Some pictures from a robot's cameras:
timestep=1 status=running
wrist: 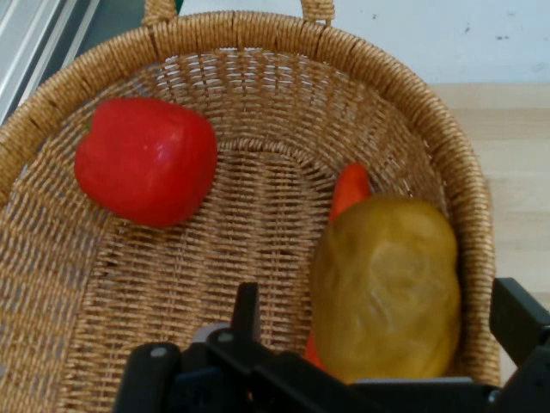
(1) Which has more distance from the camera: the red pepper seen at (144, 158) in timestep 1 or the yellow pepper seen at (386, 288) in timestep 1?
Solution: The red pepper
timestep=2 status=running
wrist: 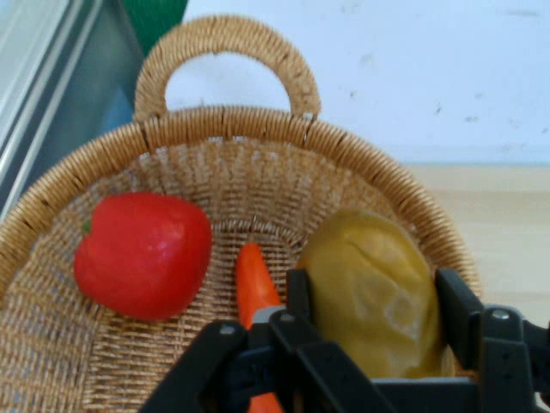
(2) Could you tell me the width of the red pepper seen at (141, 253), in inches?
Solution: 2.8 in
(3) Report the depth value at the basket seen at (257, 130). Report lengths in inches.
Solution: 12.5 in
